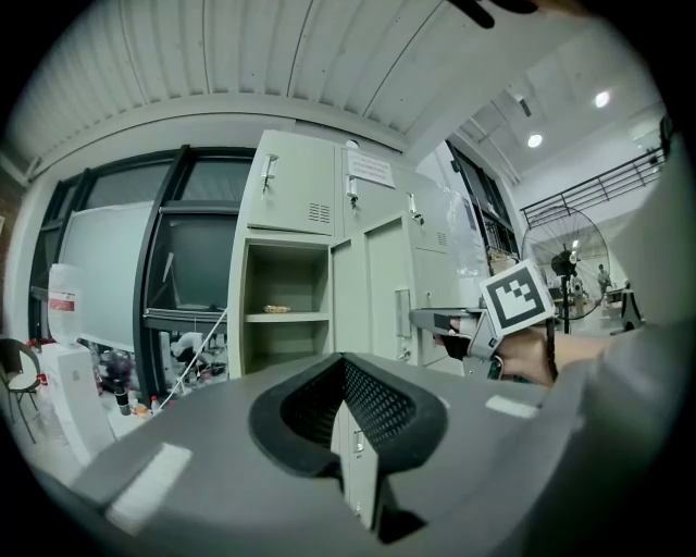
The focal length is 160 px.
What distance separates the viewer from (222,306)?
1.014m

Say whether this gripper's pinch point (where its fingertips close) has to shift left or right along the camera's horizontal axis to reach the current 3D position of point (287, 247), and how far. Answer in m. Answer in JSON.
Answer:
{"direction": "left", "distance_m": 0.191}

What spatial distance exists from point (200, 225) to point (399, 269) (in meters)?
1.466

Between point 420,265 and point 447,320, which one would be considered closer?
point 447,320

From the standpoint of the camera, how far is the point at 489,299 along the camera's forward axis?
144 mm

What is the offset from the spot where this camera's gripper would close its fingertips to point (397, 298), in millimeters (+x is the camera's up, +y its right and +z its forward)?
(12, 90, 200)

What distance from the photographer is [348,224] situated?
529 mm

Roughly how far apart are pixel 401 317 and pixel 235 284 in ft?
1.319

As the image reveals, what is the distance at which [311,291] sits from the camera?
0.843m

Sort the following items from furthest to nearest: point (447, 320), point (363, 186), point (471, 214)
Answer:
point (471, 214), point (363, 186), point (447, 320)

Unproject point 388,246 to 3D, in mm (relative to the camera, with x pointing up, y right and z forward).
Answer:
(66, 88, 339)

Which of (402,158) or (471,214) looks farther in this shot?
(471,214)

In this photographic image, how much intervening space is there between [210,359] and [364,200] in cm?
139.1

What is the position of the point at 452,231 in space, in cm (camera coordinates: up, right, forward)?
(26.3, 59.6, 81.6)

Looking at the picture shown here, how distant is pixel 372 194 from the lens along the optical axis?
593mm

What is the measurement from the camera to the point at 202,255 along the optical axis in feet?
3.247

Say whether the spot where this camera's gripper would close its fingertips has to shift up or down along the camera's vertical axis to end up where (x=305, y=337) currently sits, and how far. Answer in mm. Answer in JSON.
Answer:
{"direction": "down", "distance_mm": 257}

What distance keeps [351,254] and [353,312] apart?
152 mm

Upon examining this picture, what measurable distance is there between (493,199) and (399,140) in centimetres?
379.6

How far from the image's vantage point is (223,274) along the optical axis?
103.6cm

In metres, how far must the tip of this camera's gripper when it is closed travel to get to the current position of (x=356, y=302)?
0.291

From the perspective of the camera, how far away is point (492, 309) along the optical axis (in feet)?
0.459

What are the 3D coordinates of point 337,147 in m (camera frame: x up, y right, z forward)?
(0.543, -0.041, 0.577)

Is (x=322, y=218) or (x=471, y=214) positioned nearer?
(x=322, y=218)

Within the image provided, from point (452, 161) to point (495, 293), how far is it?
2.879 m

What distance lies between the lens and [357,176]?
0.581 m

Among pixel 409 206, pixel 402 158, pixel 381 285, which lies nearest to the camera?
pixel 381 285
